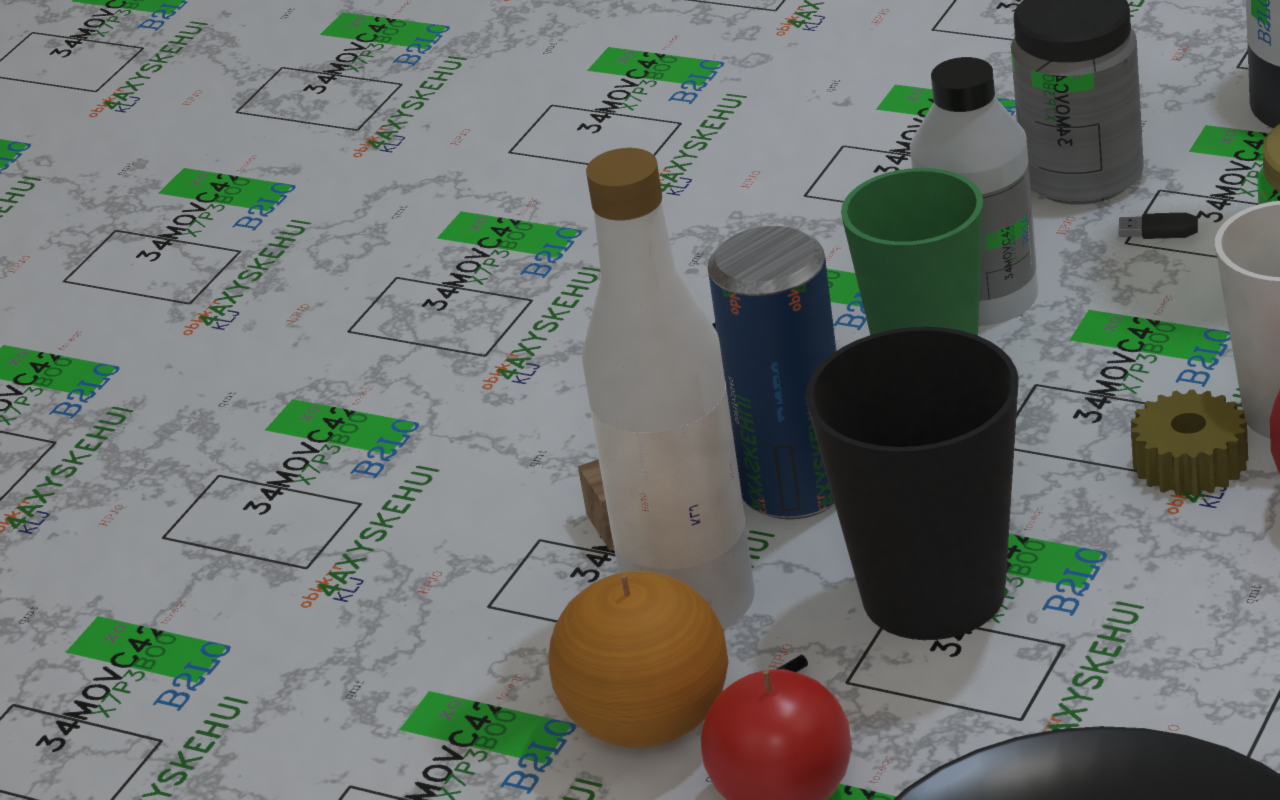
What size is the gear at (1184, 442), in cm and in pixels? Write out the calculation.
Actual size ≈ 5.3 cm
Edge pixels: (1131, 442), (1247, 442)
Size in pixels = 1247 − 1131 = 116 px
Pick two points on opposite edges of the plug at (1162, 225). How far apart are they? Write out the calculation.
Actual size ≈ 3.9 cm
Edge pixels: (1119, 227), (1197, 224)
Size in pixels = √((1197 − 1119)² + (227 − 224)²) = 78 px
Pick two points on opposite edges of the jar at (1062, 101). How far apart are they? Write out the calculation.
Actual size ≈ 6.4 cm
Edge pixels: (1015, 104), (1139, 97)
Size in pixels = √((1139 − 1015)² + (104 − 97)²) = 124 px
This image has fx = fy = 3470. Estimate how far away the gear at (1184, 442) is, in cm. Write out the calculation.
Distance from the camera = focal length × actual size ÷ size in pixels = 3470 × 5.3 ÷ 116 = 158.5 cm
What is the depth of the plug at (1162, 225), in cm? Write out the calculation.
Distance from the camera = focal length × actual size ÷ size in pixels = 3470 × 3.9 ÷ 78 = 173.5 cm
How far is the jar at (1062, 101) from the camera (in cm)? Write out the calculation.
Distance from the camera = focal length × actual size ÷ size in pixels = 3470 × 6.4 ÷ 124 = 179.1 cm
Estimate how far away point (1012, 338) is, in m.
1.713
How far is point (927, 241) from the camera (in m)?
1.616
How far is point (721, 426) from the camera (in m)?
1.508
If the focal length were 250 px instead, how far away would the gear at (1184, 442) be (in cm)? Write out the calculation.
Distance from the camera = focal length × actual size ÷ size in pixels = 250 × 5.3 ÷ 116 = 11.4 cm
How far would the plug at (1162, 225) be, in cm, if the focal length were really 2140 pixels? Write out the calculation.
Distance from the camera = focal length × actual size ÷ size in pixels = 2140 × 3.9 ÷ 78 = 107.0 cm
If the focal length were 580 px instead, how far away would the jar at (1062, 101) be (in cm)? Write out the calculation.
Distance from the camera = focal length × actual size ÷ size in pixels = 580 × 6.4 ÷ 124 = 29.9 cm
